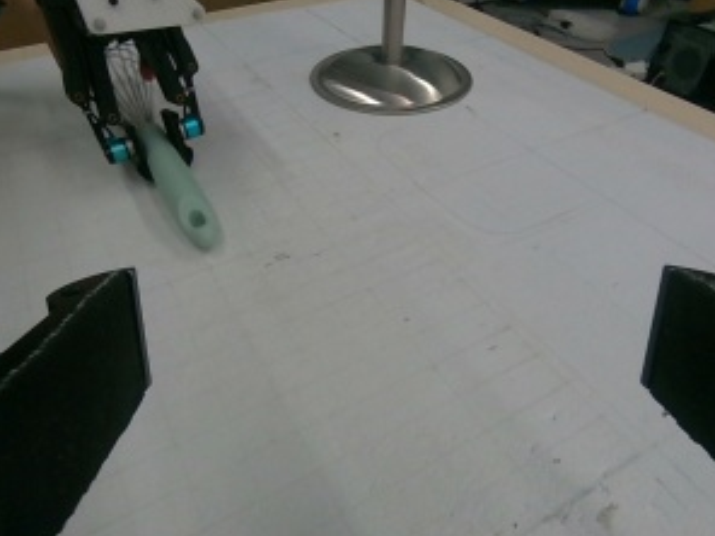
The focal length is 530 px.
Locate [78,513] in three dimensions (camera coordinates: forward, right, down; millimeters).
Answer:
(197, -107, 94)

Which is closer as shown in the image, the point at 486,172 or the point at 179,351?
the point at 179,351

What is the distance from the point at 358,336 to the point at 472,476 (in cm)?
8.4

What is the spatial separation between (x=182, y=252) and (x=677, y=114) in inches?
16.06

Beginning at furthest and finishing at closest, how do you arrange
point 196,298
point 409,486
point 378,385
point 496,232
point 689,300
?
1. point 496,232
2. point 196,298
3. point 378,385
4. point 409,486
5. point 689,300

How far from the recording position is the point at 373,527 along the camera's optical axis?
196 millimetres

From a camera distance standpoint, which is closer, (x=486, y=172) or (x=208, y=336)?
(x=208, y=336)

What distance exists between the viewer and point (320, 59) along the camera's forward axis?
52.3cm

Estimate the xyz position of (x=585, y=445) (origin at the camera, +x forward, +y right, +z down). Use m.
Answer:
(0.222, 0.095, 0.074)

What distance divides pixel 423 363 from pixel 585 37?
250.8 cm

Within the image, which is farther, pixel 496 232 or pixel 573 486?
pixel 496 232

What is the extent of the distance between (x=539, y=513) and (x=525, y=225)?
17.8 cm

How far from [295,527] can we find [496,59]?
47.5 centimetres

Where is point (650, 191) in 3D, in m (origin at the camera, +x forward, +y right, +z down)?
(0.356, 0.195, -0.051)

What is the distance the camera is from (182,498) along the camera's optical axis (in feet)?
0.665

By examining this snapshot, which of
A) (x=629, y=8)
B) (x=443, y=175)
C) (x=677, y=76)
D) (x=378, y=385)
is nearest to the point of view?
(x=378, y=385)

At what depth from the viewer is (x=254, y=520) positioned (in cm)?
19.7

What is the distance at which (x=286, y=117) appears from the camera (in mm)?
433

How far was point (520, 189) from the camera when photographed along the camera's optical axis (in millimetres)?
358

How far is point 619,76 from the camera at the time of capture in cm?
49.7

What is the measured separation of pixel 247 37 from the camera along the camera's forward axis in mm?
569

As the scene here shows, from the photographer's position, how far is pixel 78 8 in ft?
0.892

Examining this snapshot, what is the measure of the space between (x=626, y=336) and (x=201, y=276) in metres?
0.225
